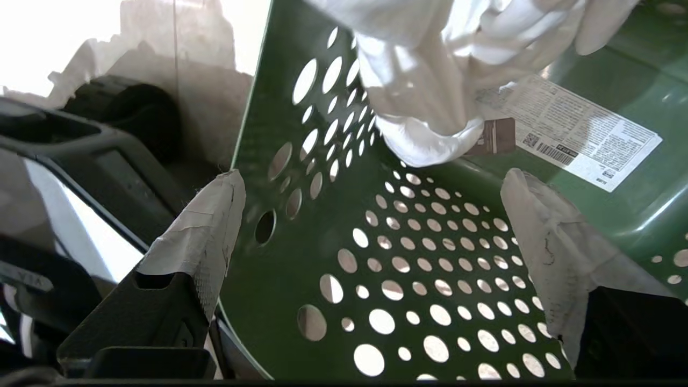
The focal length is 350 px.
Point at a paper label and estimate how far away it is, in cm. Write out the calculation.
Pixel: (577, 135)
Edge pixels: (548, 161), (579, 96)
Size in the image = √((579 − 548)² + (161 − 96)²) = 72 px
Real size ≈ 6.8 cm
Depth = focal length × real size ÷ size in the image = 350 × 6.8 ÷ 72 = 33.1 cm
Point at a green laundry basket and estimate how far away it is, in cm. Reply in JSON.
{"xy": [378, 292], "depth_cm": 24.8}
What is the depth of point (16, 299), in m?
0.38
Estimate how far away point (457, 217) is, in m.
0.35
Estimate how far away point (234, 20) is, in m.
0.41
